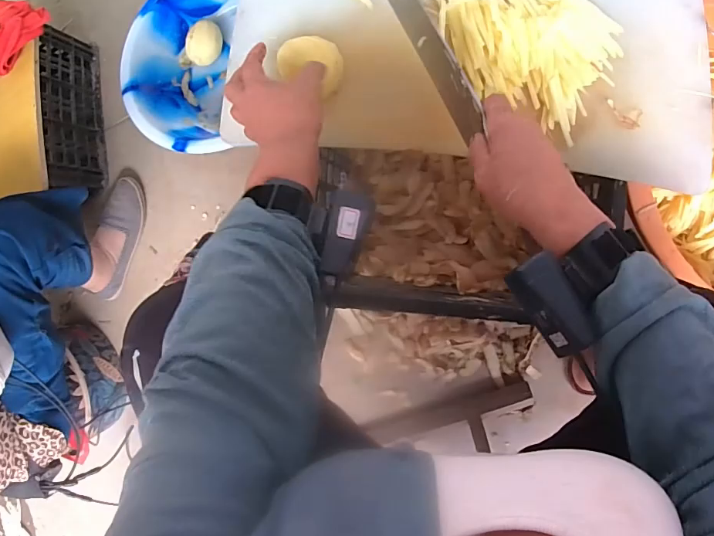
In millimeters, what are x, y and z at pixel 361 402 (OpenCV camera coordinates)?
(6, 231, 798)

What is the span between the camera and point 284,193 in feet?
1.136

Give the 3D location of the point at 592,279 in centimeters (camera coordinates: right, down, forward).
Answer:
(15.7, 0.4, 29.0)

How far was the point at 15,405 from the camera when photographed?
567mm

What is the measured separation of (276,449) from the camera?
271 millimetres

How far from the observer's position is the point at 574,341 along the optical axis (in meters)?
0.281

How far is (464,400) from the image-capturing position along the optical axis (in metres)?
0.752

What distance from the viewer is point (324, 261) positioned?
352mm

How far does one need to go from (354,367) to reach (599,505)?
0.621 m

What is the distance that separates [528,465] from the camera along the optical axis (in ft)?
0.754

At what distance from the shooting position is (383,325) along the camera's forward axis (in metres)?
0.781

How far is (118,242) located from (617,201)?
80.1 centimetres

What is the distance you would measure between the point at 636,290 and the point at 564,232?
0.063 meters

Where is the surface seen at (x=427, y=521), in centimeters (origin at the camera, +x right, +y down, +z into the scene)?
(3.2, 11.6, 19.4)

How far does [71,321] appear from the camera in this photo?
35.13 inches
